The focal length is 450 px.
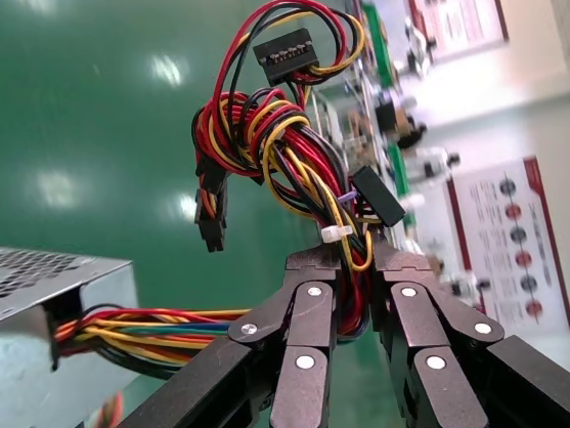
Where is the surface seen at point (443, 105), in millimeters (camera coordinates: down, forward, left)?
(-1551, 6292, -2284)

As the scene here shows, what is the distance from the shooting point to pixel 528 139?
20.075ft

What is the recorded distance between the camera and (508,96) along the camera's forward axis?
6108 millimetres

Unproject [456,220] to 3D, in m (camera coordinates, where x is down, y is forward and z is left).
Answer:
(0.098, 6.352, -2.525)

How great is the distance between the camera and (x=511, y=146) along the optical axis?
6183 mm

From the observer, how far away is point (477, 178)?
6295 millimetres

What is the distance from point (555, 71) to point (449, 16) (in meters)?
1.661

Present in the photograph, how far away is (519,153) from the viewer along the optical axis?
615.0cm

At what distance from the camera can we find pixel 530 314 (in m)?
6.060

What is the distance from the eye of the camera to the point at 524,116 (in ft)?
20.175

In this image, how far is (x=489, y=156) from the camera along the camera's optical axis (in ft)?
20.512

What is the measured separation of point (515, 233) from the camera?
614.5cm

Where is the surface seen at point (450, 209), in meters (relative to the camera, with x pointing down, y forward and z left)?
(-0.067, 6.363, -2.434)
